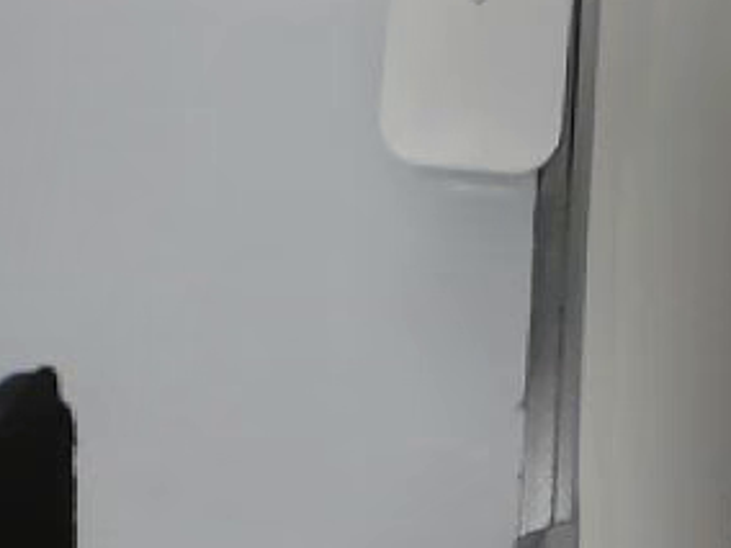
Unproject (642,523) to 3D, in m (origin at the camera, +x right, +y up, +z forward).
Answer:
(0.092, -0.083, 0.424)

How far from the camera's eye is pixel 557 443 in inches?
16.79

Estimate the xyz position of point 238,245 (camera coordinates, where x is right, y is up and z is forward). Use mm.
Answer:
(-46, 10, 457)

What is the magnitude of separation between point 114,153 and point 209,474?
0.123 m

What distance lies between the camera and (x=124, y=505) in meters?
0.450

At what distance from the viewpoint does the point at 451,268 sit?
443 mm

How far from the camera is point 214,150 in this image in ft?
1.520

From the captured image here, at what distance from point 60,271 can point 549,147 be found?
0.599 ft

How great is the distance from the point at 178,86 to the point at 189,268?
69 millimetres

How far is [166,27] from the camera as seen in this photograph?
474 mm

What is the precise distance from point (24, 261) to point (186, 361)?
73 millimetres

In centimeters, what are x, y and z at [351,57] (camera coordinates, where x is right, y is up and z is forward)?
(-0.5, 7.9, 45.9)

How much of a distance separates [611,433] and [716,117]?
117mm

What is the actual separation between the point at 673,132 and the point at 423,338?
0.375 feet

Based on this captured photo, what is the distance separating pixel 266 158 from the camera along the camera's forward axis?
460 millimetres

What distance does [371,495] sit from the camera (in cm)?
43.7

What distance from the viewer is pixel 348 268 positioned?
0.449m

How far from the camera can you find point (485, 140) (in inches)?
17.43
